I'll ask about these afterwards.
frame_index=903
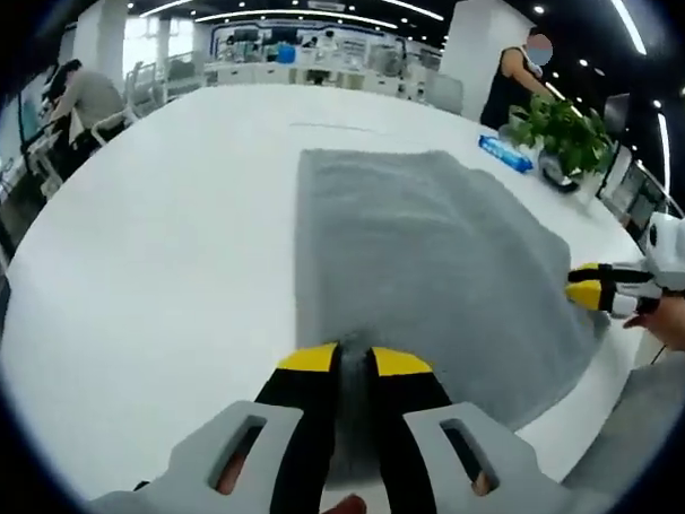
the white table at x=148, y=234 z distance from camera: 162 millimetres
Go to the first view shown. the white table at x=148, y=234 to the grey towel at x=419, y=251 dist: 233 millimetres
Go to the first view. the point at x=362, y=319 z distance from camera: 135 millimetres
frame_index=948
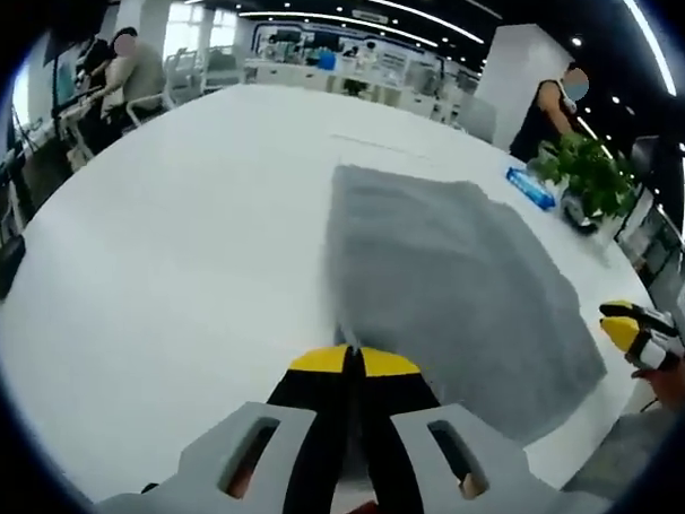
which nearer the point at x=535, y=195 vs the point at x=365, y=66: the point at x=535, y=195
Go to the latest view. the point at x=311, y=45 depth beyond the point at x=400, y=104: 1401 millimetres
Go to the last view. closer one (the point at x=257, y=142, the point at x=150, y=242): the point at x=150, y=242
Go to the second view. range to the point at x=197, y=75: 1513 millimetres
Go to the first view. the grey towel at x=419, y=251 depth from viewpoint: 176 millimetres
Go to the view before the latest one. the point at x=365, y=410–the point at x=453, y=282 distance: 106 millimetres
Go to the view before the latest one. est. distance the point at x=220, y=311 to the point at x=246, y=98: 652 millimetres
